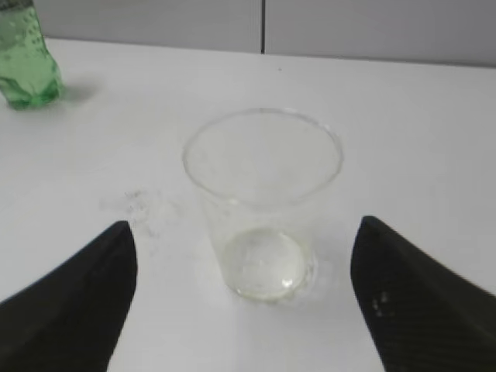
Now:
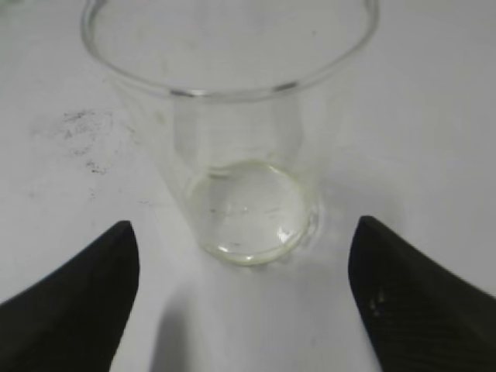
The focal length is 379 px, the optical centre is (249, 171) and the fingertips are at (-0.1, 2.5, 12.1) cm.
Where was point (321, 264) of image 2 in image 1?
[315, 300]
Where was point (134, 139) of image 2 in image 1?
[177, 211]
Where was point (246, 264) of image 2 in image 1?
[264, 300]
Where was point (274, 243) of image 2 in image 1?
[283, 286]
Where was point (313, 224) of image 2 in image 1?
[309, 273]
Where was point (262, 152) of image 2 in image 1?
[275, 224]
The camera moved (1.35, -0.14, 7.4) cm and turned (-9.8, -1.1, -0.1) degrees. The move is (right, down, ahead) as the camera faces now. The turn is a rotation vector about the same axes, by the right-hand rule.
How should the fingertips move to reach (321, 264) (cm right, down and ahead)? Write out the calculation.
Match in image 1: (315, 300)
Lens distortion: small
With the camera's turn undone = (315, 300) rotated by (9.8, 1.1, 0.1) degrees = (319, 231)
Shift in y = 231 - 264 = -33 px
Pixels from centre = 231 - 171 = 60 px
Depth = (focal length * move down - pixels from centre * move ahead) / shift = (379 * (-0.14) - 60 * 7.4) / (-33) = (-53.06 - 444) / (-33) = -497.06 / (-33) = 15.1 cm
Right of the camera = (x - centre x) * depth / focal length = (321 - 249) * 15.1 / 379 = 2.9 cm
Down from the camera = (y - centre y) * depth / focal length = (264 - 171) * 15.1 / 379 = 3.7 cm
Offset = (right, down, depth) - fingertips = (2.9, 3.7, 15.1) - (-0.1, 2.5, 12.1) = (3.0, 1.2, 3.0) cm
Would closing now pinch that exact spot? no
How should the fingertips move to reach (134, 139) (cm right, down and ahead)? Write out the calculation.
Match in image 1: (177, 211)
Lens distortion: small
With the camera's turn undone = (177, 211) rotated by (9.8, 1.1, 0.1) degrees = (185, 146)
Shift in x = 185 - 134 = 51 px
Pixels from centre = 185 - 249 = -64 px
Depth = (focal length * move right - pixels from centre * move ahead) / shift = (379 * 1.35 - (-64) * 7.4) / 51 = (511.65 - (-473.6)) / 51 = 985.25 / 51 = 19.3 cm
Right of the camera = (x - centre x) * depth / focal length = (134 - 249) * 19.3 / 379 = -5.9 cm
Down from the camera = (y - centre y) * depth / focal length = (139 - 171) * 19.3 / 379 = -1.6 cm
Offset = (right, down, depth) - fingertips = (-5.9, -1.6, 19.3) - (-0.1, 2.5, 12.1) = (-5.8, -4.1, 7.2) cm
Would closing now pinch that exact spot? no
